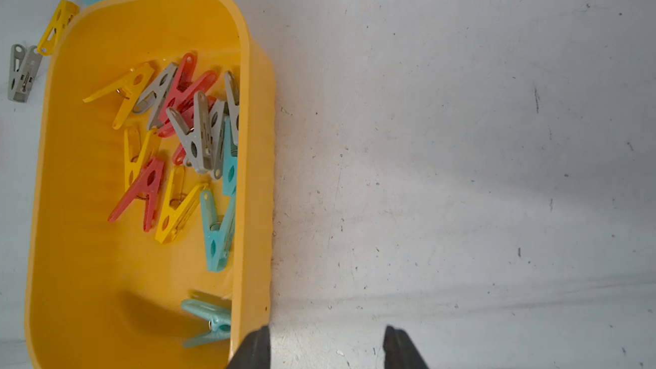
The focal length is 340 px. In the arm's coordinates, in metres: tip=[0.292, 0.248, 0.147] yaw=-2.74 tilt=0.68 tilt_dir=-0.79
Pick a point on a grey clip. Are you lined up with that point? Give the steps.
Grey clip: pixel (26, 59)
Where the gripper would land if lowered straight down: (388, 273)
Error right in the image ≈ -0.357 m
Error up in the image ≈ 0.177 m
Image right, in the arm's axes = (cos(yaw), sin(yaw)) = (cos(-2.74), sin(-2.74)) = (-0.920, -0.391)
Image up, in the arm's axes = (-sin(yaw), cos(yaw)) = (0.391, -0.920)
Move = error right * image right + error up * image up = -0.357 * (-0.920, -0.391) + 0.177 * (0.391, -0.920) = (0.398, -0.023) m
Target = tip + move = (0.292, 0.248) + (0.398, -0.023) = (0.690, 0.225) m
Length of the move = sqrt(0.398^2 + (-0.023)^2) = 0.399 m
Lined up (within 0.02 m)? 0.399 >= 0.02, so no
